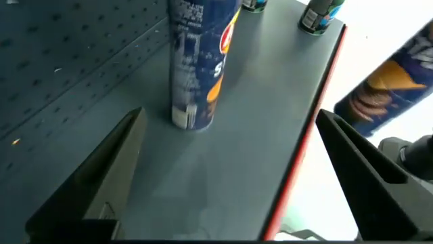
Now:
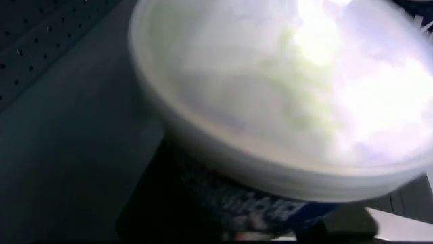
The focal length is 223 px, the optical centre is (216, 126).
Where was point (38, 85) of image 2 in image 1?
[159, 56]
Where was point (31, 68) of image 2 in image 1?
[157, 44]
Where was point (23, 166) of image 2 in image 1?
[152, 105]
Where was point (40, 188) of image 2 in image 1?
[162, 121]
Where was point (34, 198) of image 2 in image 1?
[158, 126]
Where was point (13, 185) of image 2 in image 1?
[146, 115]
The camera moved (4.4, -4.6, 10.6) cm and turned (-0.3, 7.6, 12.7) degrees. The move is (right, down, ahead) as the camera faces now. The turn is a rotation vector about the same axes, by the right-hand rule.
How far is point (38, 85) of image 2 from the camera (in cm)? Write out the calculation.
Same point in image 1: (159, 56)
Lens distortion: small
Corrected for the turn = (159, 56) rotated by (0.3, -7.6, -12.7) degrees = (111, 70)
Parallax in x = 111 - 38 = 73 px
Pixels from centre = 111 - 216 = -105 px
Depth = (focal length × move right - pixels from centre × move ahead) / parallax = (223 × 4.4 - (-105) × 10.6) / 73 = (981.2 - (-1113)) / 73 = 2094.2 / 73 = 28.7 cm
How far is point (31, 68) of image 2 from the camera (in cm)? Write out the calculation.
Same point in image 1: (157, 44)
Lens distortion: small
Corrected for the turn = (157, 44) rotated by (0.3, -7.6, -12.7) degrees = (106, 58)
Parallax in x = 106 - 31 = 75 px
Pixels from centre = 106 - 216 = -110 px
Depth = (focal length × move right - pixels from centre × move ahead) / parallax = (223 × 4.4 - (-110) × 10.6) / 75 = (981.2 - (-1166)) / 75 = 2147.2 / 75 = 28.6 cm
